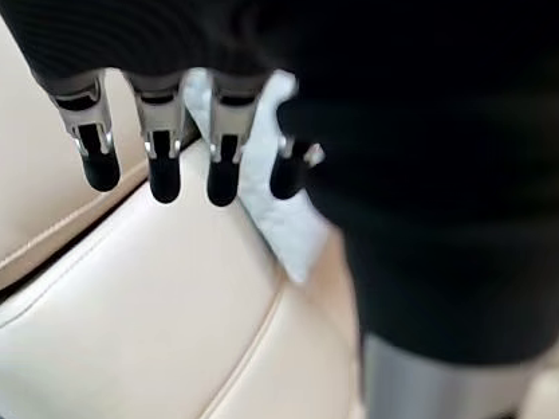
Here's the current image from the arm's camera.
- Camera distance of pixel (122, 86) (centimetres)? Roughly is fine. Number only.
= 33
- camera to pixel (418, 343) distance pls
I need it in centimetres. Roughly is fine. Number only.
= 6
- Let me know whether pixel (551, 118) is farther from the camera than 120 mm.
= no
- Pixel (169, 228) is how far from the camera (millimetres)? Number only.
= 345
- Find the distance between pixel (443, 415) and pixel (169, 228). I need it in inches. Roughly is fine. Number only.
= 12
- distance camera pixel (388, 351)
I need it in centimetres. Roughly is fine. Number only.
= 7
